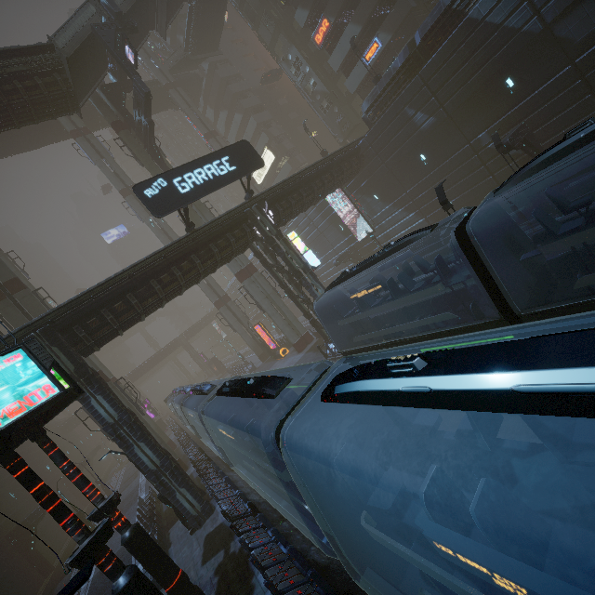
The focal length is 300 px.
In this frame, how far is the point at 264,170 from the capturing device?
2090 inches

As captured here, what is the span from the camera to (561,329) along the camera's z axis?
283 inches

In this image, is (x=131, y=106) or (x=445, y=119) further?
(x=131, y=106)

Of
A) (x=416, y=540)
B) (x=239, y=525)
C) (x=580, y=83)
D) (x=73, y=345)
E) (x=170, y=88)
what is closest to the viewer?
(x=416, y=540)

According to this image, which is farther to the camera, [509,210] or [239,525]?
[509,210]

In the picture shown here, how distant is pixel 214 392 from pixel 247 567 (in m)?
8.77

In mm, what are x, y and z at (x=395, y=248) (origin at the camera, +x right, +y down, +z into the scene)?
(3387, -1685, 10273)

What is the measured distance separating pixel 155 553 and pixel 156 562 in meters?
0.22

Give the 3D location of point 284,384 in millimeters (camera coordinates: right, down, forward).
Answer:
(-290, 1872, 6406)

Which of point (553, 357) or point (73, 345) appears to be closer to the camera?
point (553, 357)

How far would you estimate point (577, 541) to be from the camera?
2.39m

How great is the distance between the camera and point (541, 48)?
16484 mm

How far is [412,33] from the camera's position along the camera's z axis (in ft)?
90.3

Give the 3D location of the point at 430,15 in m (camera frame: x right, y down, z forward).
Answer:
(8.60, -18.20, 19.19)

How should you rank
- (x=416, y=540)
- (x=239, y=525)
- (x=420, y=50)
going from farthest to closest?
(x=420, y=50), (x=239, y=525), (x=416, y=540)

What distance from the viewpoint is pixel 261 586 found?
352 inches

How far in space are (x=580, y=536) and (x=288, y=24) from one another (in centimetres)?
4985

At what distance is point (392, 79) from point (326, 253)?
19.6m

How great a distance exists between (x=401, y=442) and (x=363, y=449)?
0.74 m

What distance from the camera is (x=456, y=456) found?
4242 millimetres

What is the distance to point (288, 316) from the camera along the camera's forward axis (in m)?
30.1

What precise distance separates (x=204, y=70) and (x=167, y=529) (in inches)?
2303

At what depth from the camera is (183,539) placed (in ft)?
47.6
